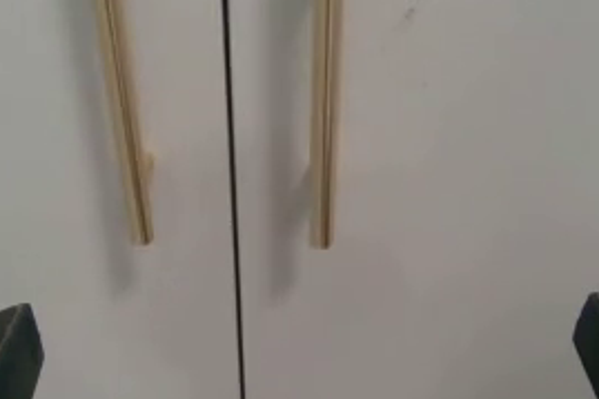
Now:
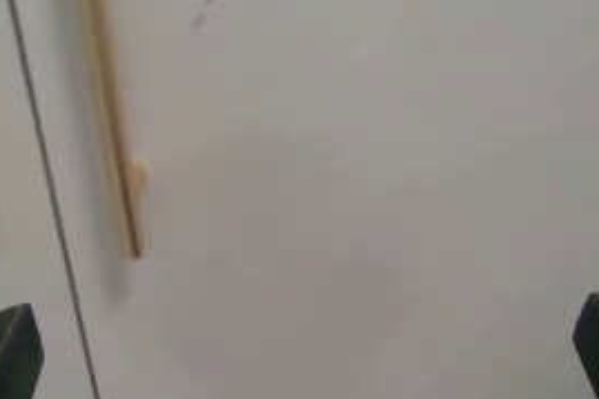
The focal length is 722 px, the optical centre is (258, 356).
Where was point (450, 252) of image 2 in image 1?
out of view
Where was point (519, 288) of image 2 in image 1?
out of view
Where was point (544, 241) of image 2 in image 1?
out of view
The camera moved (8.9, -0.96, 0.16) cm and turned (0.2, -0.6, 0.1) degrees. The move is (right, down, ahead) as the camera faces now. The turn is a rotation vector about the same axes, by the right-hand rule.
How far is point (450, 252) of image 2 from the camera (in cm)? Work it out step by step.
Match in image 1: out of view, so can't triangulate
Depth by eye ≈ 33.0 cm
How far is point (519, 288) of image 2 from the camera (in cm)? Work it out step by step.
Match in image 1: out of view, so can't triangulate
Depth by eye ≈ 34.1 cm
